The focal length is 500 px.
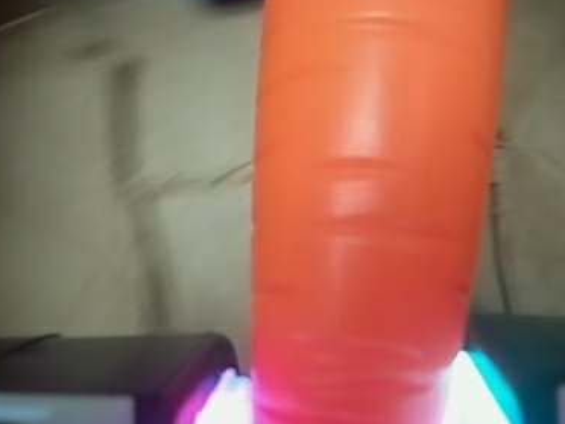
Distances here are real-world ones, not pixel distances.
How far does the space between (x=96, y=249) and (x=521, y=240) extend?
0.416 ft

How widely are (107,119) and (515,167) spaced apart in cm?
12.4

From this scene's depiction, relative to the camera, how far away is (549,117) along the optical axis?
0.146 meters

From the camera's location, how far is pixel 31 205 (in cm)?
15.2

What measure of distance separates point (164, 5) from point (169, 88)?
0.086 ft

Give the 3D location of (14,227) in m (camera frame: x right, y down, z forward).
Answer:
(-0.080, 0.005, 0.152)

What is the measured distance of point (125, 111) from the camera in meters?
0.151

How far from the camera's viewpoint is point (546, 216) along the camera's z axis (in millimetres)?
146

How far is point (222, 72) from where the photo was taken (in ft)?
0.496

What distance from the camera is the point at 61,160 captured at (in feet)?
0.496

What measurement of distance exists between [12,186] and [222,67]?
0.072 metres

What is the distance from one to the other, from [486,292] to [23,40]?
159 millimetres

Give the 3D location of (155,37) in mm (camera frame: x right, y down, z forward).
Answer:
(-39, -53, 152)

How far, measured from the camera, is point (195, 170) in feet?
0.494

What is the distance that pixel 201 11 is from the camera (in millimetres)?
152

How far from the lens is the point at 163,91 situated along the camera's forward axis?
0.152 meters

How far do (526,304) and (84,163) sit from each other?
0.138 meters

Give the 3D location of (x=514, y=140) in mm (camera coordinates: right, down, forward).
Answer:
(71, -22, 147)
